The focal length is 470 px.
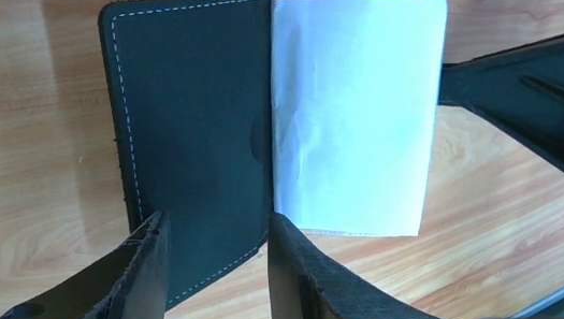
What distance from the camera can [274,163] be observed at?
0.630 ft

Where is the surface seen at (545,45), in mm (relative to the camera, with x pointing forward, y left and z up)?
(204, -106, 47)

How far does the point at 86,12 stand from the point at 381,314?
4.99 inches

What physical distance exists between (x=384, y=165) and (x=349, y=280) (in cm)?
9.3

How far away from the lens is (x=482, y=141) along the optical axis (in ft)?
0.998

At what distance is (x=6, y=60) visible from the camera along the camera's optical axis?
0.134m

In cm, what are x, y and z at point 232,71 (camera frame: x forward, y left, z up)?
(16.6, 1.8, 3.2)

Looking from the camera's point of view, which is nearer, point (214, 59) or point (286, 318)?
point (286, 318)

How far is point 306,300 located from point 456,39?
21.2cm

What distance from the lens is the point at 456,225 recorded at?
0.319m

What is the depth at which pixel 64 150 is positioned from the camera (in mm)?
153

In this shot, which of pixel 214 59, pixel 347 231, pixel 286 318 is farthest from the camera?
pixel 347 231

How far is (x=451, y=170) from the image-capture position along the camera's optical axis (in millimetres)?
295

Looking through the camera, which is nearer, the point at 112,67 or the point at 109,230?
the point at 112,67

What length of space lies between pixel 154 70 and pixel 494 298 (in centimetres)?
35.5

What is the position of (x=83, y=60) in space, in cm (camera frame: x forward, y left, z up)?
(14.7, 6.6, 3.3)

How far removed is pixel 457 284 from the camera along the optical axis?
1.142ft

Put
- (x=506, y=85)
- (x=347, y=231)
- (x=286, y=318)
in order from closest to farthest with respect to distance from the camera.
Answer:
(x=286, y=318), (x=347, y=231), (x=506, y=85)

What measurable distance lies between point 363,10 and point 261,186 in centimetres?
7.6

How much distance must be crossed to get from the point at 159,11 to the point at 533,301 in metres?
0.431

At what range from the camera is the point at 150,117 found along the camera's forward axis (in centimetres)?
14.3

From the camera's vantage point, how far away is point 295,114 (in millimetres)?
185

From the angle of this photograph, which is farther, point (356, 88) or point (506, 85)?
point (506, 85)
